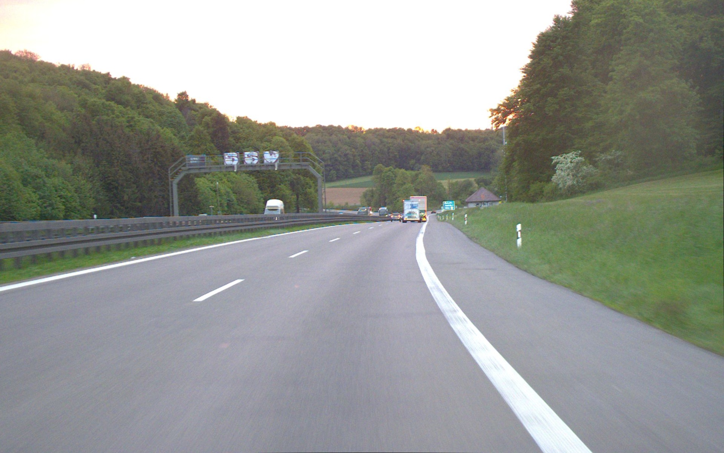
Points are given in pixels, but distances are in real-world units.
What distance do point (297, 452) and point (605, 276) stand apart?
17.2 meters

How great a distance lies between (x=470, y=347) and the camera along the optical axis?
1440 centimetres

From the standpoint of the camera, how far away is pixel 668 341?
15.2 m

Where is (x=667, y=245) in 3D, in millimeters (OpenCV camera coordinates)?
(6473, 502, 27152)

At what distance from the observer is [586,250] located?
31.1m

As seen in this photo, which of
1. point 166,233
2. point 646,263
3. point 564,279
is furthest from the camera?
point 166,233

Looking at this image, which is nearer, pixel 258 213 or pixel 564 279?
pixel 564 279

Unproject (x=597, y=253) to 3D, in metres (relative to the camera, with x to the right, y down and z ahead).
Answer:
(5.16, 0.68, 28.00)

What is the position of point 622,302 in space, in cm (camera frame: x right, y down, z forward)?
(416, 127, 2045)

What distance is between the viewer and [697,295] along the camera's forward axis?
17.8m

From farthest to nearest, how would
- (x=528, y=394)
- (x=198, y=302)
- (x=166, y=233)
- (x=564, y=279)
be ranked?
1. (x=166, y=233)
2. (x=564, y=279)
3. (x=198, y=302)
4. (x=528, y=394)

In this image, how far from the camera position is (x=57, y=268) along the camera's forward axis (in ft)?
95.1

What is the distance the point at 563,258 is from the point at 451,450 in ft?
77.9

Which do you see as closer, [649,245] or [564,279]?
[564,279]

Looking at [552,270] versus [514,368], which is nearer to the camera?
[514,368]

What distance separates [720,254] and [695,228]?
3538mm

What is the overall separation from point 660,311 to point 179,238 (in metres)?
31.5

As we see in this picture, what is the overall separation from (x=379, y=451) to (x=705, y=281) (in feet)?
39.5

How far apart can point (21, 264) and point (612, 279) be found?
1442 cm

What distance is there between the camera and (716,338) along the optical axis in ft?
48.8

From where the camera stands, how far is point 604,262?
26.2 metres

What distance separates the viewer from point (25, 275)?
1046 inches

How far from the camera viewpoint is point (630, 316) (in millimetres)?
18700
